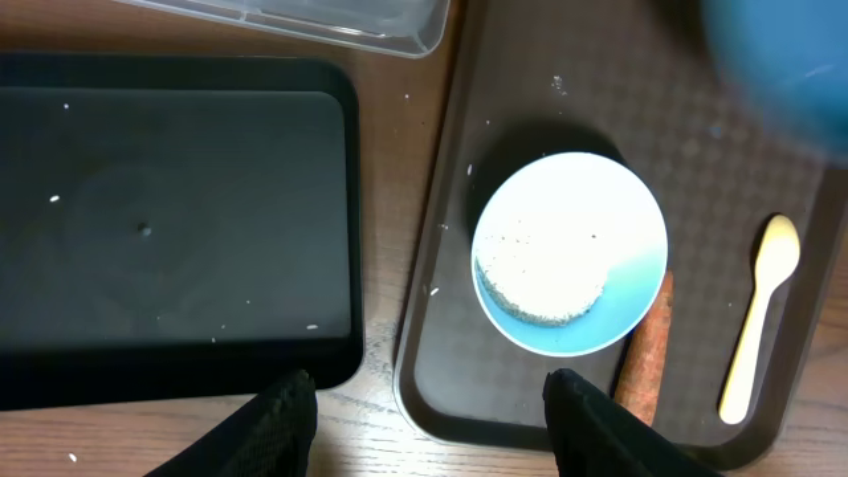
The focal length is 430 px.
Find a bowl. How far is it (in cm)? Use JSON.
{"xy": [573, 212], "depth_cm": 28.5}
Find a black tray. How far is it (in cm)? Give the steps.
Pixel: (180, 282)
Edge pixels: (181, 57), (181, 396)
Span in the image = 396 - 57 = 339 px
Physical span ~ 20.6 cm
Distance from the camera = focal length * physical span / span in the image = 430 * 20.6 / 339 = 26.1 cm
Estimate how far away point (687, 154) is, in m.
0.299
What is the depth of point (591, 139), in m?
0.290
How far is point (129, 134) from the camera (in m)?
0.255
